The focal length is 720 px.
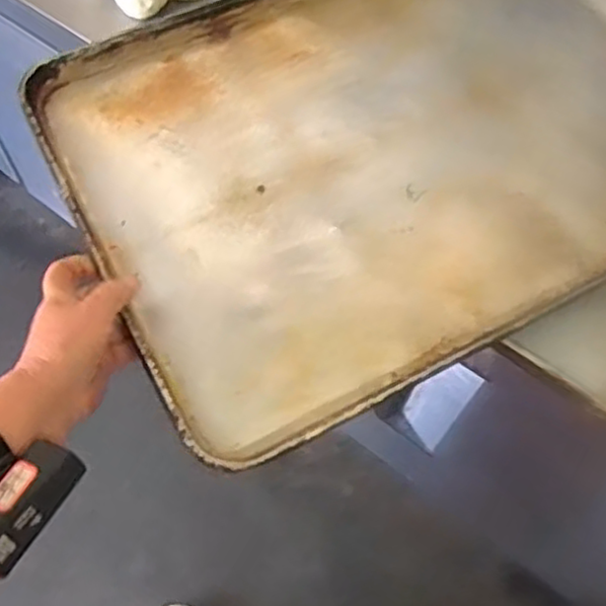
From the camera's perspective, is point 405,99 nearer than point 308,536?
Yes

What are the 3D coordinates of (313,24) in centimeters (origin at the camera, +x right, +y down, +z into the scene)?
(1.0, -27.5, 68.9)

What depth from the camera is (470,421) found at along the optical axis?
52.20 inches

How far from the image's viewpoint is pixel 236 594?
1.283m

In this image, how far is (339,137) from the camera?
0.633 meters

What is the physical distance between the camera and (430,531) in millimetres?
1325

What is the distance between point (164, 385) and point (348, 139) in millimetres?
279

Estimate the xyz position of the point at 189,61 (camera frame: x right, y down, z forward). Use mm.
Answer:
(-109, -232, 666)

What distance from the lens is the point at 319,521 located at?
133.1 centimetres

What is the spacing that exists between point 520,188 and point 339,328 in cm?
21.9

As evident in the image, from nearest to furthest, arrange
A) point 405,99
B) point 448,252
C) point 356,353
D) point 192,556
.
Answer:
point 356,353, point 448,252, point 405,99, point 192,556

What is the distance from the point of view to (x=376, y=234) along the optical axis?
598mm

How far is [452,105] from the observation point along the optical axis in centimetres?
67.0

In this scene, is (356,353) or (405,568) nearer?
(356,353)

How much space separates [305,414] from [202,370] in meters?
0.083

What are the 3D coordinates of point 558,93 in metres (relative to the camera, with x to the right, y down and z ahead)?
(0.245, -0.203, 0.695)

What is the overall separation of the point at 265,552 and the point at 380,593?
210 millimetres

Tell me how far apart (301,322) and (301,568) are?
879 millimetres

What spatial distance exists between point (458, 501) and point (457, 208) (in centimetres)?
84.2

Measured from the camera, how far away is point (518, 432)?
130.4 centimetres

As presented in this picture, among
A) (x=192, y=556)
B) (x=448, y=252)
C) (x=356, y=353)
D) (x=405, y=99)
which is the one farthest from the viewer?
(x=192, y=556)

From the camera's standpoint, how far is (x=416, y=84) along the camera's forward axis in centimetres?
67.9
